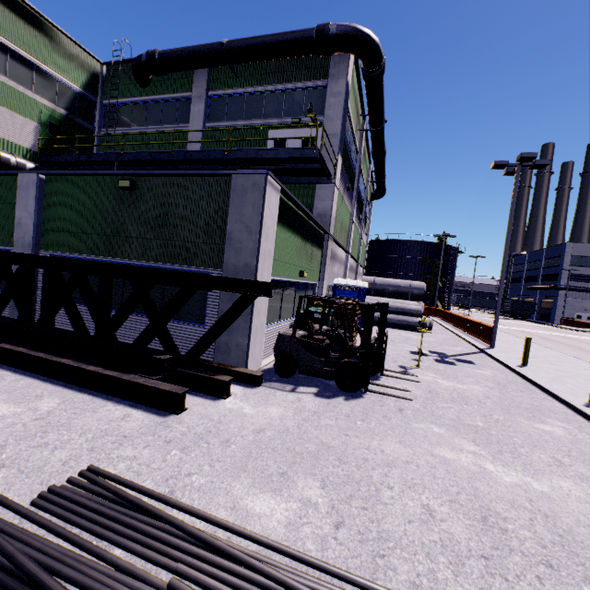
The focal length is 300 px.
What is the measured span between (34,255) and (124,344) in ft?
11.4

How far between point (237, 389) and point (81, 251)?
6.95 meters

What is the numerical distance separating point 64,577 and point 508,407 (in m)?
8.82

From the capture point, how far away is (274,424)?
5.23 meters

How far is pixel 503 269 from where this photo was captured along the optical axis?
618 inches

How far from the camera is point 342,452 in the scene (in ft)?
15.1

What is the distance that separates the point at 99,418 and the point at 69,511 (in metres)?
2.05

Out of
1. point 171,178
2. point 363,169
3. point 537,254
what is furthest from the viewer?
point 537,254

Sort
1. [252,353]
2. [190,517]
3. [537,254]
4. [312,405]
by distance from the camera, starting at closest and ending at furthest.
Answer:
[190,517]
[312,405]
[252,353]
[537,254]

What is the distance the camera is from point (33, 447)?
3.90 meters

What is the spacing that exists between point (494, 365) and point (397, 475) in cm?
1061

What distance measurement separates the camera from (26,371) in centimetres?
632

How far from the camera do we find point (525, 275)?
2721 inches

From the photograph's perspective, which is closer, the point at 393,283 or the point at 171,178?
the point at 171,178

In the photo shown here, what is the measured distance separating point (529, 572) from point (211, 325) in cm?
701

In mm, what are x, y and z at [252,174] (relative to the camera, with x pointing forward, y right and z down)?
(7254, -1054, -2958)

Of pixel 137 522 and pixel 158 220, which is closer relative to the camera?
pixel 137 522

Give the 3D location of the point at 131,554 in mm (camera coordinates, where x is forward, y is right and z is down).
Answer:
(2617, -1452, 2302)

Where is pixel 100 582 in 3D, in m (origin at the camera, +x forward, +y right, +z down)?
(2.24, -1.48, 2.18)

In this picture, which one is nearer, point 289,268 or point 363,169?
point 289,268

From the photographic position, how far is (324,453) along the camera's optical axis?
4.52 metres

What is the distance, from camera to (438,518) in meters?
3.45

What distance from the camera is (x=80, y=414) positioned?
4.85m
